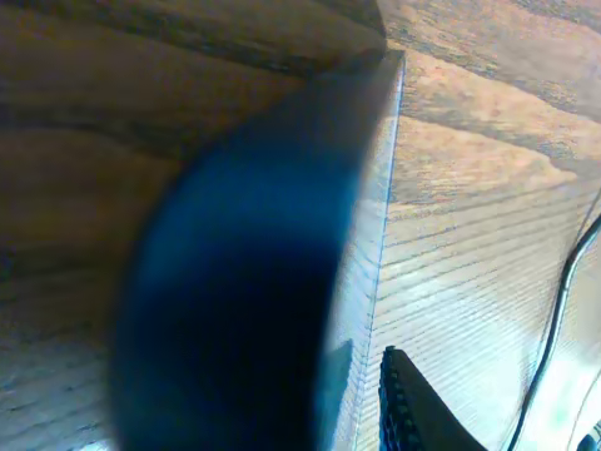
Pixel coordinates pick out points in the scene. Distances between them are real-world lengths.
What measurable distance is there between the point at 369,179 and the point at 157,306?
0.049m

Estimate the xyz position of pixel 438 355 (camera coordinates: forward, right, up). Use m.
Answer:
(0.148, 0.052, -0.049)

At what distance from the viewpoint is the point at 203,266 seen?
72 millimetres

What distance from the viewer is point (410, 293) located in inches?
4.67

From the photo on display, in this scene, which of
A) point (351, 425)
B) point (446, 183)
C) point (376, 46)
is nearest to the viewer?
point (376, 46)

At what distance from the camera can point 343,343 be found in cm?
10.6

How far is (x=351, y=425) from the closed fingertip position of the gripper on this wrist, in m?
0.044

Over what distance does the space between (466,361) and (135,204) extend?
0.153m

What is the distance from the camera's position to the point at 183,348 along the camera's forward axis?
0.249 feet

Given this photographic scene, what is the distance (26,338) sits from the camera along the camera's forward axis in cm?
6.3

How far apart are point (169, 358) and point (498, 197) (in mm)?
107

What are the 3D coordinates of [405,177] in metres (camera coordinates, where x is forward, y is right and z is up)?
(0.096, 0.025, 0.012)

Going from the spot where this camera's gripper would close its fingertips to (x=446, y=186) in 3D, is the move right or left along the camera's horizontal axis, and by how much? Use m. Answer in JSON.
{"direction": "right", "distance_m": 0.031}

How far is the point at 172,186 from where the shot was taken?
0.065 meters

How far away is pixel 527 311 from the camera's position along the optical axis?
0.614 ft

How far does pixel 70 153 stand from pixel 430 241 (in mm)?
90

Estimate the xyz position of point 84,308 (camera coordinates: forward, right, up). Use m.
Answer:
(0.065, -0.033, -0.013)

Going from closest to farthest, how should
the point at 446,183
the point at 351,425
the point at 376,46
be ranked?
the point at 376,46, the point at 446,183, the point at 351,425

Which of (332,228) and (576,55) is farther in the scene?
(576,55)

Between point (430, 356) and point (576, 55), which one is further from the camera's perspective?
point (430, 356)

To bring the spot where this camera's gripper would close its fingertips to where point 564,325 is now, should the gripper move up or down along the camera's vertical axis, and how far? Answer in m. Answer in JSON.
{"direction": "down", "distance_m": 0.028}

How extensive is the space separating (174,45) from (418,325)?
10.8 cm

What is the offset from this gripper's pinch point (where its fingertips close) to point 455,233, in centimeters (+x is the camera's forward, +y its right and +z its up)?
(2.5, 3.9, 3.1)

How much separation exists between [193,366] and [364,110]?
0.195 feet

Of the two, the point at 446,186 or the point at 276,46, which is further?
the point at 446,186

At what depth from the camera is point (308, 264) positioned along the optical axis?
0.284 feet

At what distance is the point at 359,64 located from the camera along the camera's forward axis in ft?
0.247
